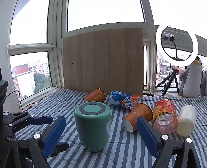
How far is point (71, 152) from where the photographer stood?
0.620 feet

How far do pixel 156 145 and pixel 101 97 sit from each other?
1.215ft

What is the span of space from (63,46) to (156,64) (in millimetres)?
662

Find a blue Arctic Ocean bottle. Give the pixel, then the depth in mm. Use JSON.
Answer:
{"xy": [124, 101], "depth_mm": 371}

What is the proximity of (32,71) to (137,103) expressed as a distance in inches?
27.48

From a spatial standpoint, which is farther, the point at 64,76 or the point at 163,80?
the point at 64,76

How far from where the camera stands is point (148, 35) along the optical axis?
48.1cm

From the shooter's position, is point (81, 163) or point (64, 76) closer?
point (81, 163)

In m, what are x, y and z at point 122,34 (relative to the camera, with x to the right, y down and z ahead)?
(0.113, -0.290, 0.501)

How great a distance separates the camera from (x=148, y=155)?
0.543 ft

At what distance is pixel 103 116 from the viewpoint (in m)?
0.164

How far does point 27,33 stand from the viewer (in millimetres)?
452

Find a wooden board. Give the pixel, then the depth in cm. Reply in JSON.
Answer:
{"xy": [103, 60], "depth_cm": 56.1}

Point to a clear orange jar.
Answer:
(165, 118)

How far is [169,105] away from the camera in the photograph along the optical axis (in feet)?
0.785

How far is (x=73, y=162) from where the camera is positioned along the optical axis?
6.23 inches

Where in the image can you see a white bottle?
(185, 120)

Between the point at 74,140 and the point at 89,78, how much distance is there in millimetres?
424

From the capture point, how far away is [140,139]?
22.2 cm

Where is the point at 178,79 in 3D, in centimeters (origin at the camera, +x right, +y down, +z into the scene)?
(50.0, -3.9, 48.7)

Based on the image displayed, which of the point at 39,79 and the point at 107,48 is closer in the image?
the point at 107,48
